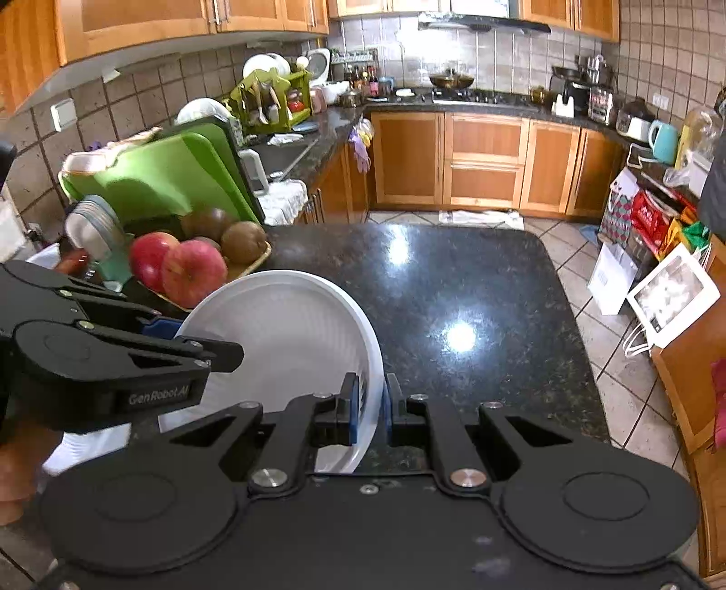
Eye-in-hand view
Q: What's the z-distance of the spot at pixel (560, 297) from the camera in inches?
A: 13.8 inches.
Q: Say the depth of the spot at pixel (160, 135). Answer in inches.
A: 18.6 inches.
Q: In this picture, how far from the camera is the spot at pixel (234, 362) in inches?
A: 6.8 inches.
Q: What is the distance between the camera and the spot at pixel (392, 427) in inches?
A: 3.6 inches.
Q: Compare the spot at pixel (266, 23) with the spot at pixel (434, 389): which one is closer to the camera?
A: The spot at pixel (434, 389).
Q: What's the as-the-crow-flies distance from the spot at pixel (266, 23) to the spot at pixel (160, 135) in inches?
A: 40.1 inches.
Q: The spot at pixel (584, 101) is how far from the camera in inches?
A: 70.9 inches.
